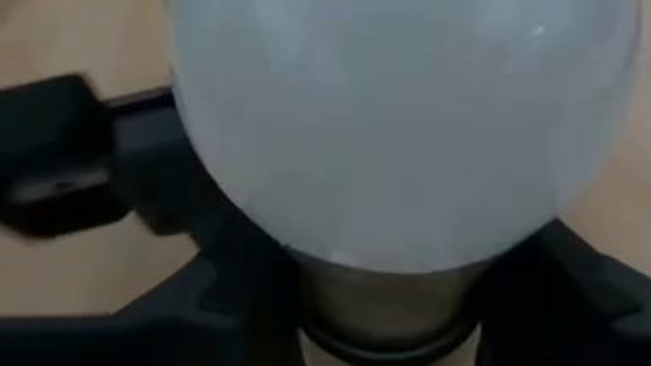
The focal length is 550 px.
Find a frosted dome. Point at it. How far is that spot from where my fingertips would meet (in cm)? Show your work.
Where the fingertips would meet: at (381, 203), depth ~ 10.9 cm
Frosted dome: at (400, 42), depth ~ 5.8 cm
Ahead = object depth - fingertip depth = 5.8 - 10.9 = -5.1 cm
Right of the fingertips ~ -0.3 cm
Down from the fingertips ~ -2.6 cm
Distance = sqrt(ahead**2 + right**2 + down**2) = sqrt((-5.1)**2 + (-0.3)**2 + (-2.6)**2) = 5.7 cm
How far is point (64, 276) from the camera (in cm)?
21.5
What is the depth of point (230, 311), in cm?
6.0
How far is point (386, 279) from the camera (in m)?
0.066
